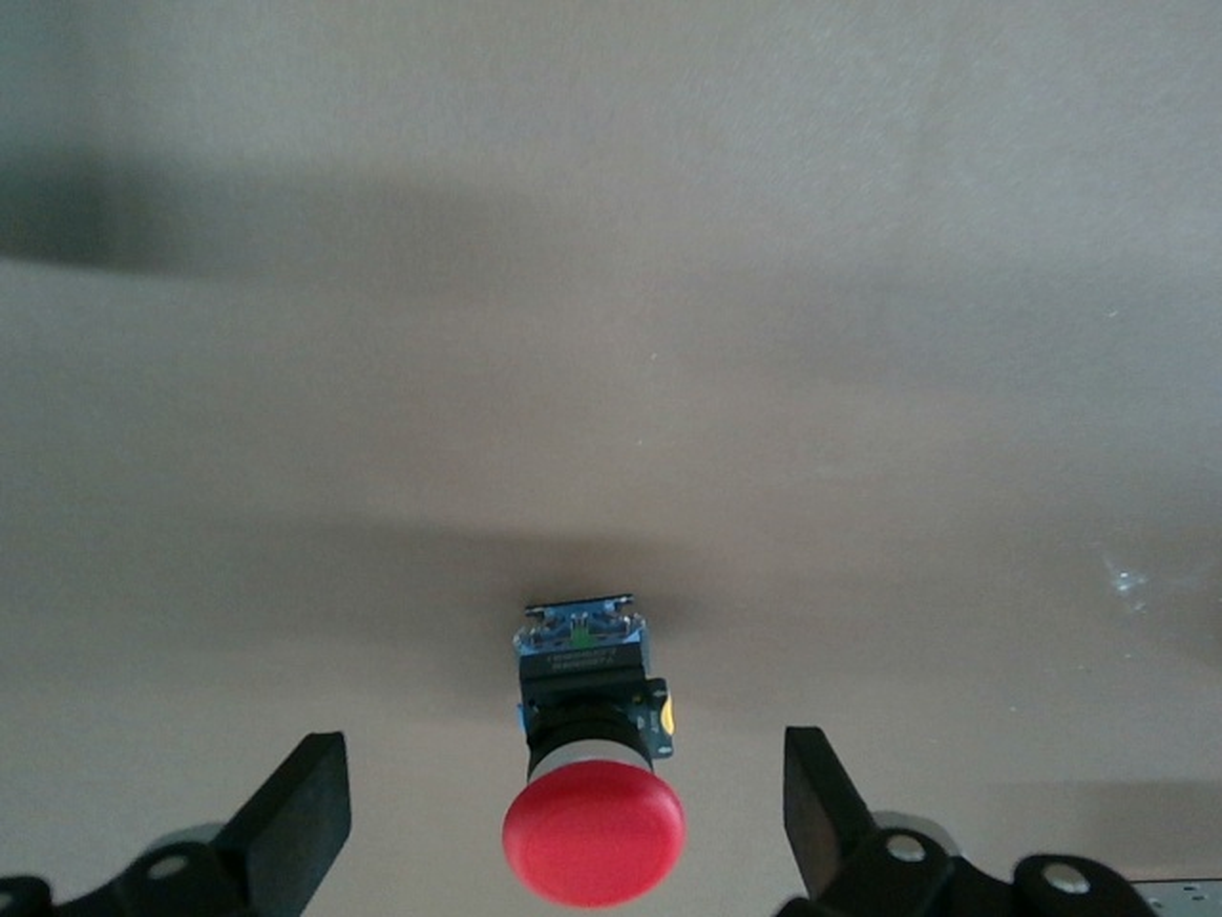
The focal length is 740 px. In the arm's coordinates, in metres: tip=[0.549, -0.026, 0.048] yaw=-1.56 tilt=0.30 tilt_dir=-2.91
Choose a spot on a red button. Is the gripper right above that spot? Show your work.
Red button: at (596, 831)
Going straight down, the gripper lands at: (570, 746)
Offset right in the picture ≈ 0.005 m
Offset up in the picture ≈ -0.009 m
Picture right, in the arm's axes = (cos(yaw), sin(yaw)) = (cos(-1.56), sin(-1.56)) = (0.011, -1.000)
Picture up, in the arm's axes = (-sin(yaw), cos(yaw)) = (1.000, 0.011)
Move = offset right · picture right + offset up · picture up = 0.005 · (0.011, -1.000) + (-0.009) · (1.000, 0.011) = (-0.009, -0.005) m
New position = tip + move = (0.549, -0.026) + (-0.009, -0.005) = (0.540, -0.031) m
Distance to move = √((-0.009)² + (-0.005)²) = 0.010 m
Lined up (within 0.02 m)? 0.010 < 0.02, so yes
